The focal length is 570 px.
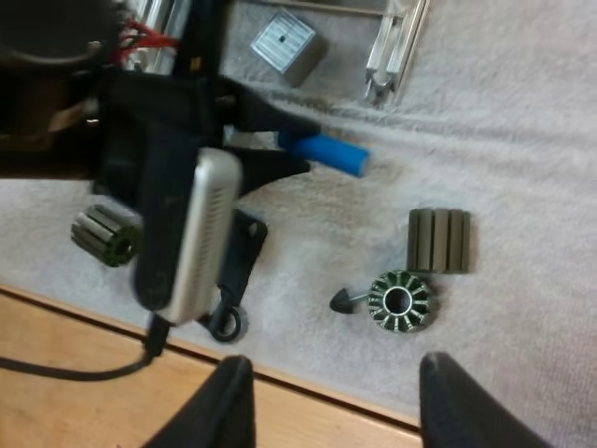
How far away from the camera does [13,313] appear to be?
1.745ft

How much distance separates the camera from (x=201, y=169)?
9.40 inches

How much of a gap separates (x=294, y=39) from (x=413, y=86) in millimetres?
96

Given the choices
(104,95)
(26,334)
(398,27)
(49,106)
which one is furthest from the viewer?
(26,334)

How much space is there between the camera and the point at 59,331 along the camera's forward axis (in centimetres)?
50.9

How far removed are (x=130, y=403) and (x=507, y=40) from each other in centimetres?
40.3

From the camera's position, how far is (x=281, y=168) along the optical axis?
0.354 meters

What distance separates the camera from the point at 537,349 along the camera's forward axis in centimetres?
36.6

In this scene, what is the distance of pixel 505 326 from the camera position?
37.5 cm

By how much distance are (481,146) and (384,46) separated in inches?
3.93

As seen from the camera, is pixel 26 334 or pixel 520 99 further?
pixel 26 334

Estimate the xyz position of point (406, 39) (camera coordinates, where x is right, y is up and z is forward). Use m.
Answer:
(0.071, 0.137, 0.405)

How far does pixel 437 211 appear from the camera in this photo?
14.81 inches

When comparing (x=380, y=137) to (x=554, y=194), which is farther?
(x=380, y=137)

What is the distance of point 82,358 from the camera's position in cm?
49.6

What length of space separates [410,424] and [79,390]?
28.5cm

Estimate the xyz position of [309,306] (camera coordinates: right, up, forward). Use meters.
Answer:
(0.002, -0.055, 0.427)
